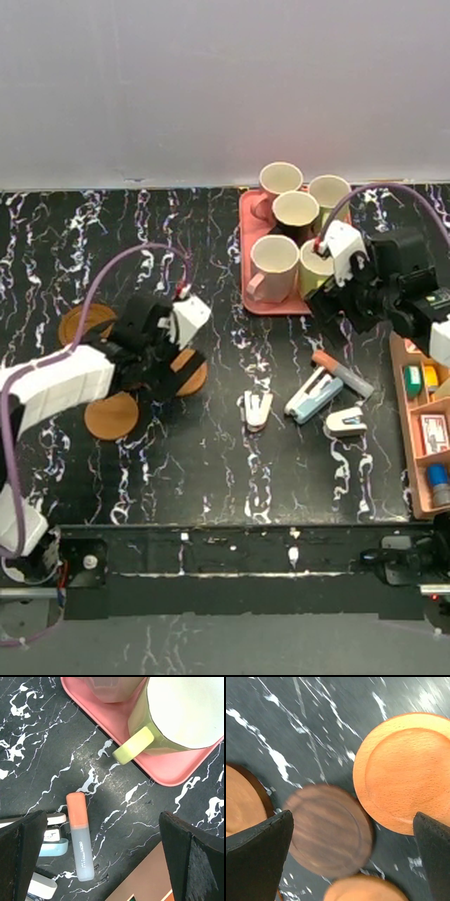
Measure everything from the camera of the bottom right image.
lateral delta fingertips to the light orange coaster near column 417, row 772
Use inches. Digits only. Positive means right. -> 1.8
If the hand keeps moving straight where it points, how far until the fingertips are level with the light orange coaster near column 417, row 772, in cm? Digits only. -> 1.9
